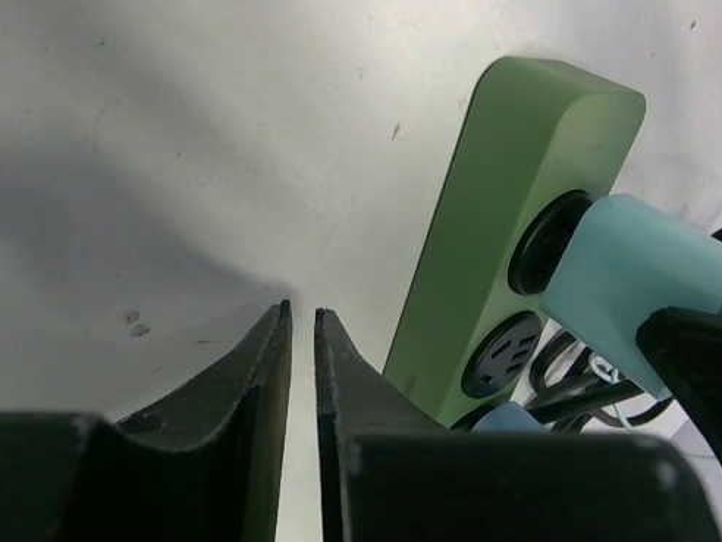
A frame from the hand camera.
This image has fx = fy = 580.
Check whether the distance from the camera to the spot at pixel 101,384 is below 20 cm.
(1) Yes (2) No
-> (1)
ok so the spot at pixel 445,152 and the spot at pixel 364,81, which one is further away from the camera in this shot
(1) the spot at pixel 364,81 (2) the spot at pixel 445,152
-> (2)
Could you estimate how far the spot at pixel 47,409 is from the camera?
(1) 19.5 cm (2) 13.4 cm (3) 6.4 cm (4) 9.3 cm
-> (2)
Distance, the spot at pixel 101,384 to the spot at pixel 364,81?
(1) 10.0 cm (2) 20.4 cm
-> (1)
